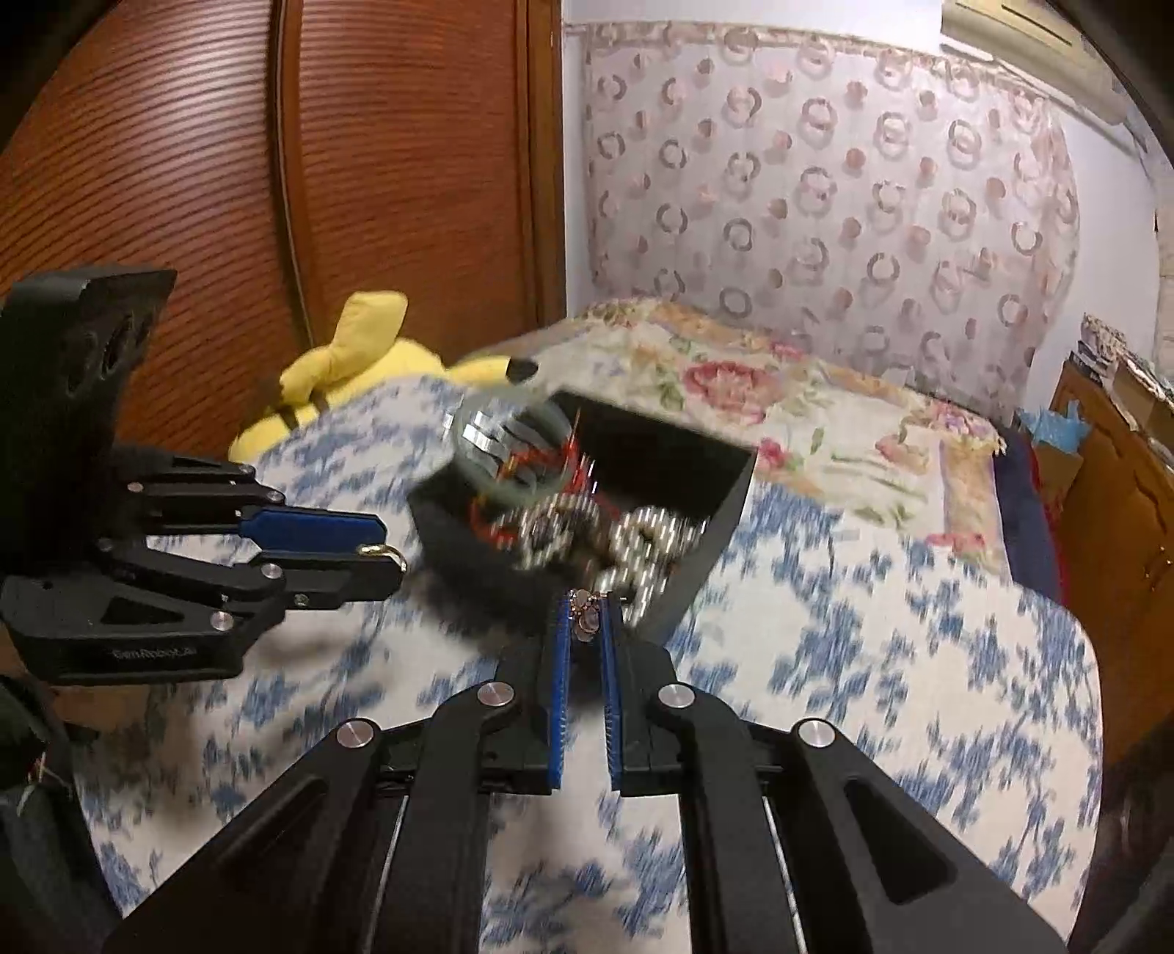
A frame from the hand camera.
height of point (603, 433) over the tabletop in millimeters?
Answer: 38
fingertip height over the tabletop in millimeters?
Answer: 73
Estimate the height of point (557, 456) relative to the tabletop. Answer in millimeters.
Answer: 41
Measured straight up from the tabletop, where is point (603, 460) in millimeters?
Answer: 21
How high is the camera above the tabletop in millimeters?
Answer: 184
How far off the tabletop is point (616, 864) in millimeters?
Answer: 0
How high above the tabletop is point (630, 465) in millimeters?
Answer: 24
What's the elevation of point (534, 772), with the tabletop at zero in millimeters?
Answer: 107
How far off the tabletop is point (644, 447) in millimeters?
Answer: 38
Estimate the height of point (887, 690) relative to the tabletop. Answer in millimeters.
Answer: 0
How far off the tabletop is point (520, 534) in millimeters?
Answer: 28
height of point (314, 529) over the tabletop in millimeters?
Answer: 79
